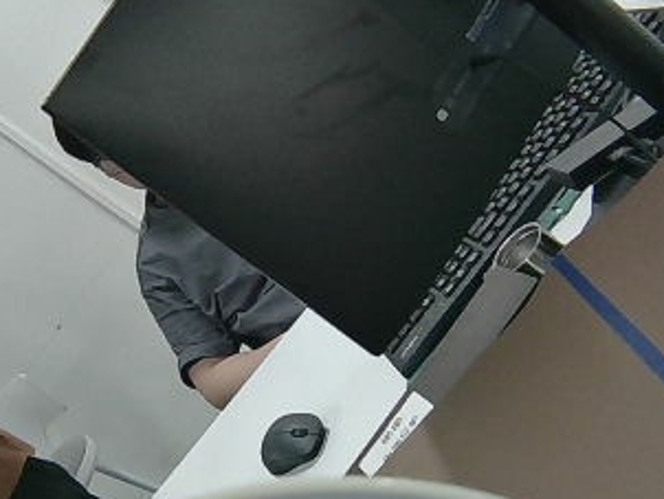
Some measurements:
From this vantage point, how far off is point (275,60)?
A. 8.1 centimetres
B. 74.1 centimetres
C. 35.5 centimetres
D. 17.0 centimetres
B. 74.1 centimetres
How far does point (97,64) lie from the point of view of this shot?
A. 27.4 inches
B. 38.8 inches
A. 27.4 inches
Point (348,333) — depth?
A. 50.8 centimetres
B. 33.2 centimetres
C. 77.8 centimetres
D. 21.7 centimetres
C. 77.8 centimetres
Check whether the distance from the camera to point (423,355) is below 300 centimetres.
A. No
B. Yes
B. Yes
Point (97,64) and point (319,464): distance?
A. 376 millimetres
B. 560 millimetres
B. 560 millimetres
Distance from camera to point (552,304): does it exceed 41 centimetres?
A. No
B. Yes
B. Yes
